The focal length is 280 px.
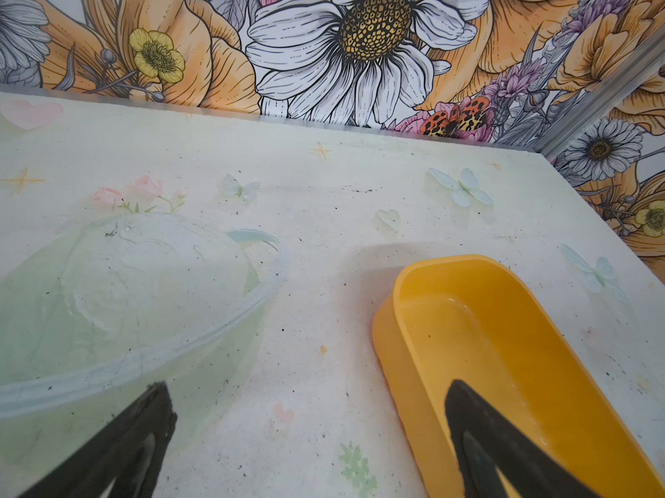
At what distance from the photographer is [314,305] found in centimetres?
27.8

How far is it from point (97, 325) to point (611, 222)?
0.921m

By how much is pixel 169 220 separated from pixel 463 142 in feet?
2.033

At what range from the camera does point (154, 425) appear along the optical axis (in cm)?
8.2

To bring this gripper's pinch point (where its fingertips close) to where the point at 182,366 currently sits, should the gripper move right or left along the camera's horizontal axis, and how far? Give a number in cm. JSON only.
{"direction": "left", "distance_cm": 10.9}

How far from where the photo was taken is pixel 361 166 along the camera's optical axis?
43.2 cm

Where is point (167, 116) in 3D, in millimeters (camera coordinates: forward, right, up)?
(347, -217, 163)

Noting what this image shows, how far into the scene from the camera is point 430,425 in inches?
8.00

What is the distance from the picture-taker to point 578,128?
68.9cm

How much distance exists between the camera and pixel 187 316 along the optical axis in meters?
0.230

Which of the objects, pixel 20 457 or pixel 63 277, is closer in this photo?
pixel 20 457

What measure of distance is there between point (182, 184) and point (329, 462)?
28.6 centimetres

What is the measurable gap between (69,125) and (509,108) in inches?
29.67

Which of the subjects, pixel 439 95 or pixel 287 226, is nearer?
pixel 287 226

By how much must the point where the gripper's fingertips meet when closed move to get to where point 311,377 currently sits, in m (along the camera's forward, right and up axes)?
(0.146, -0.011, -0.054)

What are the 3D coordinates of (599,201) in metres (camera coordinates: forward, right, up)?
(0.677, 0.598, 0.101)

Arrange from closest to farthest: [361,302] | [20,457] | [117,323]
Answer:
[20,457], [117,323], [361,302]

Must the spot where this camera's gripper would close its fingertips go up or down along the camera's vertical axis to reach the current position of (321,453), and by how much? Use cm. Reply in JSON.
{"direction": "down", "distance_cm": 9.6}

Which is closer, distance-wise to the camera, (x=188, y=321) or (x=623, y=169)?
(x=188, y=321)

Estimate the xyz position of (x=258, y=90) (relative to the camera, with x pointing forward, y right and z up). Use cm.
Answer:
(41.4, -11.5, 22.7)

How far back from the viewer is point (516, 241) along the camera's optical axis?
46.7cm

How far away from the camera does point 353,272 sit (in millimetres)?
318

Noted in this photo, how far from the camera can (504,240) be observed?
0.458 meters

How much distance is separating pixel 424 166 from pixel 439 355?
0.312 meters

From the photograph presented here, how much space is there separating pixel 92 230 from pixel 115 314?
0.084 m

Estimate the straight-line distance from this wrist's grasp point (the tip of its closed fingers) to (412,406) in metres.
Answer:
0.156

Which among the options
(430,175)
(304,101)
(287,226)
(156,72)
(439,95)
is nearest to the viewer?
(287,226)
